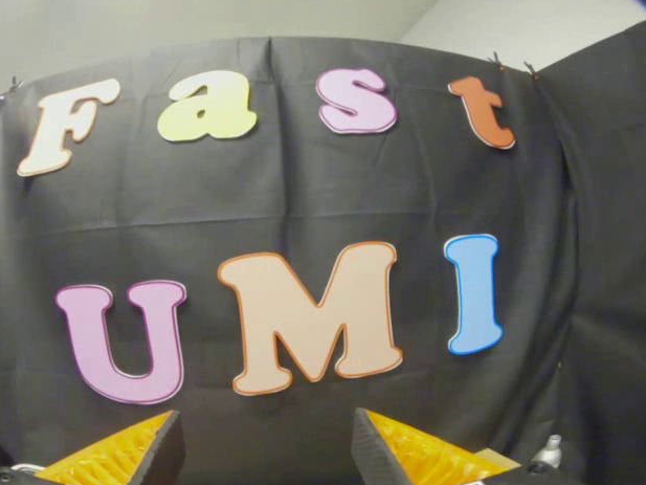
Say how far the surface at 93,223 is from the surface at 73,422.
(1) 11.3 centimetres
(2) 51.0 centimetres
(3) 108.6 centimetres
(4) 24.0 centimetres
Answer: (2) 51.0 centimetres
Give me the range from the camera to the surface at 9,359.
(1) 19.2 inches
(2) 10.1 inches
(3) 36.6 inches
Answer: (1) 19.2 inches
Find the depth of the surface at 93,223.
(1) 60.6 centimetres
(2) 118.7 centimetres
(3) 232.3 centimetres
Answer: (1) 60.6 centimetres
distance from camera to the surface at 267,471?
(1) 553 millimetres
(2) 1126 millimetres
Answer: (1) 553 millimetres
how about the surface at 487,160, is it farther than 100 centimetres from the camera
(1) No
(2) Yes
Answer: (1) No
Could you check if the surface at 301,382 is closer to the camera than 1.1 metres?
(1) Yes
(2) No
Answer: (1) Yes
